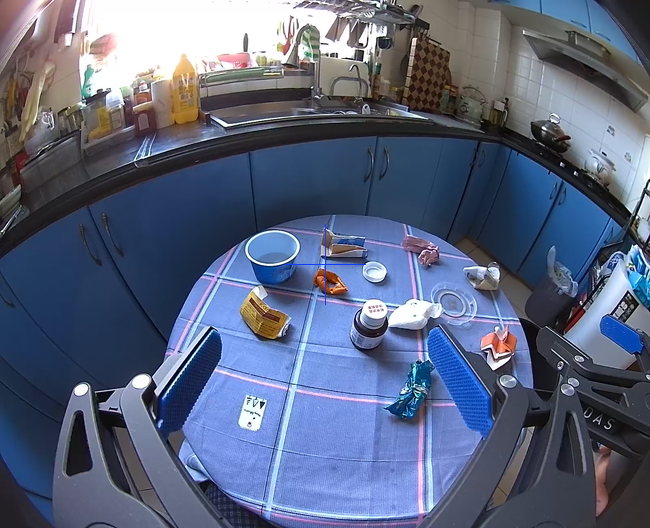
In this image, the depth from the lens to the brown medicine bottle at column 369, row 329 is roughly 29 cm.
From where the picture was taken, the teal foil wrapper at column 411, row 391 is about 25 cm away.
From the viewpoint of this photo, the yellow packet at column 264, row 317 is 32 cm away.
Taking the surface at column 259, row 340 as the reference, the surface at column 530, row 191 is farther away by 73 cm.
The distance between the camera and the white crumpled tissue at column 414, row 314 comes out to 34 cm.
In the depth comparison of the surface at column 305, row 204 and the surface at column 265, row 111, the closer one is the surface at column 305, row 204.
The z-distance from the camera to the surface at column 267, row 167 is 53 cm.
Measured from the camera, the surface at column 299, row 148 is 54 cm away.
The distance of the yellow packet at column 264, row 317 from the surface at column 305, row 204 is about 41 cm.
